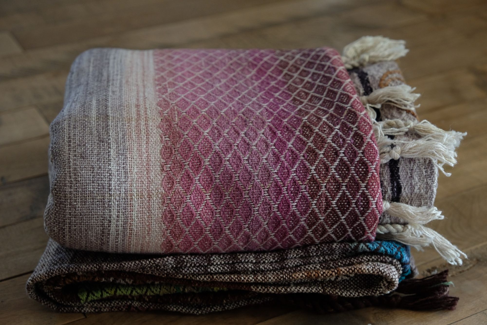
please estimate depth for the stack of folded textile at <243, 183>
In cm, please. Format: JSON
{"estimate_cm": 63.0}
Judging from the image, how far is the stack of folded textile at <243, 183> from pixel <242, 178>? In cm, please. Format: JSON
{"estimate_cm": 0.4}
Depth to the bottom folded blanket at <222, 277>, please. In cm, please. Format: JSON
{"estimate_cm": 64.8}
